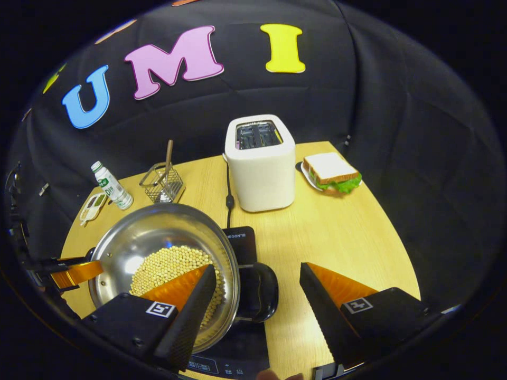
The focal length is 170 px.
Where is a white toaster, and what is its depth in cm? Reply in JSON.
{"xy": [260, 163], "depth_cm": 26.8}
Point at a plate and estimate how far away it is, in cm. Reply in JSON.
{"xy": [308, 177], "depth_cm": 40.8}
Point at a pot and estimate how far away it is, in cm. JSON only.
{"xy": [148, 232], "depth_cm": 24.9}
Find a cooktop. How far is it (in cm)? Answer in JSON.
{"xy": [243, 243], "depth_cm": 26.7}
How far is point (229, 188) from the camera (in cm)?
44.4
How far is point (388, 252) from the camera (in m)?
0.237
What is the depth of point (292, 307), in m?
0.209
